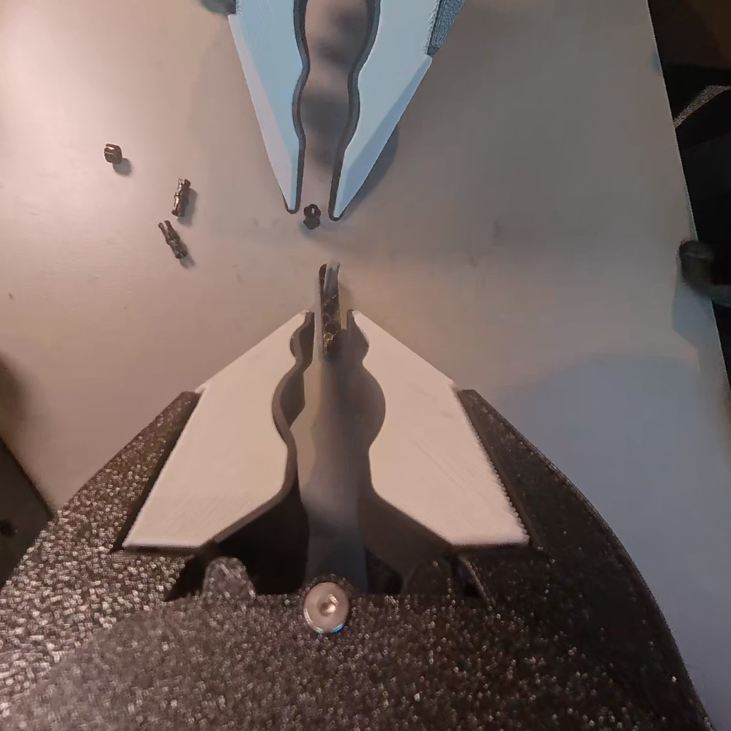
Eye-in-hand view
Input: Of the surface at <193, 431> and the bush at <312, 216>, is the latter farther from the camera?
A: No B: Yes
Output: B: Yes
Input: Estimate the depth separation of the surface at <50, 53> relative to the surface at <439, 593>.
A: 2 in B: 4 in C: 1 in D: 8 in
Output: B: 4 in
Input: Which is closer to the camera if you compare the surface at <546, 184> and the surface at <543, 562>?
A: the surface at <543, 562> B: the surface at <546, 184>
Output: A: the surface at <543, 562>
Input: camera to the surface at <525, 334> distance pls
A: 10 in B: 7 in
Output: B: 7 in
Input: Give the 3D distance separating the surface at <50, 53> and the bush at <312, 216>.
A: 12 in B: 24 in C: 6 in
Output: C: 6 in
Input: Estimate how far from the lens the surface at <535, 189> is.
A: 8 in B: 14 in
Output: A: 8 in
